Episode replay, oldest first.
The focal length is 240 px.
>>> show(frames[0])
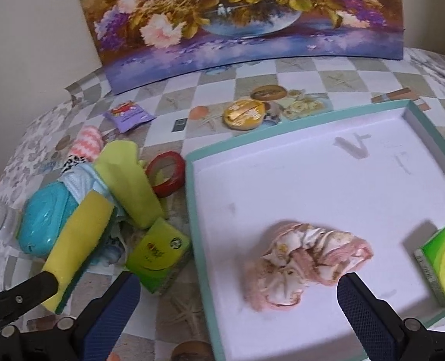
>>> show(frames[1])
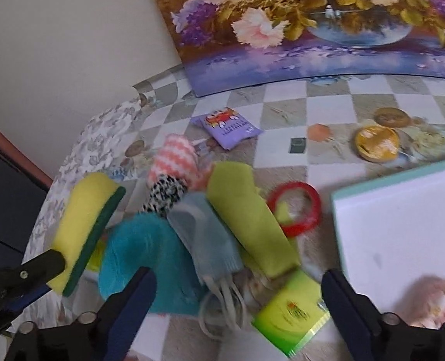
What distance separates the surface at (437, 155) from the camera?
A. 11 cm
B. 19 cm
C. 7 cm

B

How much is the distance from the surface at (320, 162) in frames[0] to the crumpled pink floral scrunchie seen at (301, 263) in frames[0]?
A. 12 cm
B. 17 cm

A

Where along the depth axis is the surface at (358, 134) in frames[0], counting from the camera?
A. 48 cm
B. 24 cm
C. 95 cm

B

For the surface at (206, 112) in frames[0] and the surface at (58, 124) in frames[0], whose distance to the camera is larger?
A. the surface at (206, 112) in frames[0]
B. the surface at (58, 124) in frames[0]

B

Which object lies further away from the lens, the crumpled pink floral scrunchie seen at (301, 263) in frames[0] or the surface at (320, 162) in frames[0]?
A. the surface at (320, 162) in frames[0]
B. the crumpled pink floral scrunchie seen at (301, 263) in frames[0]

A

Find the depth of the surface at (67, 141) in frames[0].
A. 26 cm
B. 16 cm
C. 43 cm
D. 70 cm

C

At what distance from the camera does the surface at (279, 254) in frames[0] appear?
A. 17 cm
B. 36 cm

A

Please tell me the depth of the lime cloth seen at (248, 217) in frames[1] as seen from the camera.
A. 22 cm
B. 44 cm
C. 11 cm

A

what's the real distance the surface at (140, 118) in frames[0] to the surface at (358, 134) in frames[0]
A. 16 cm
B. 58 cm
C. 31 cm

C

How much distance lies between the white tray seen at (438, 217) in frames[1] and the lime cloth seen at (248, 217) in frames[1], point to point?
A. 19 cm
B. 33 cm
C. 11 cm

A

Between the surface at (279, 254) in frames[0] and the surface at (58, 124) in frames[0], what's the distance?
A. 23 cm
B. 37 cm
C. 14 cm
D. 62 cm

D

